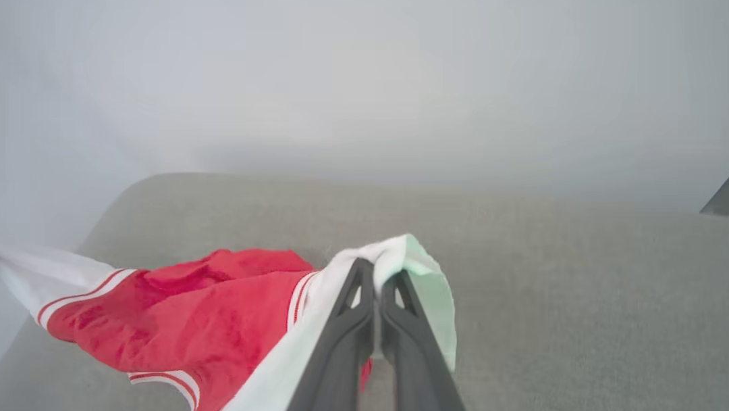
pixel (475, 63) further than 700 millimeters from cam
no
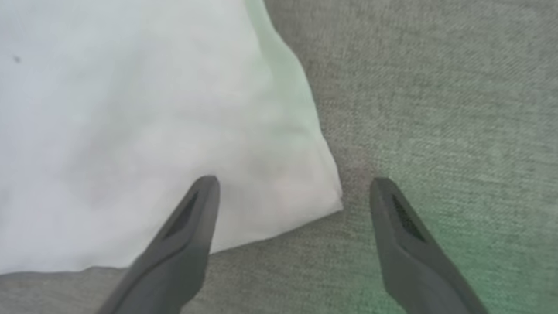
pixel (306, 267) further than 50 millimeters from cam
yes
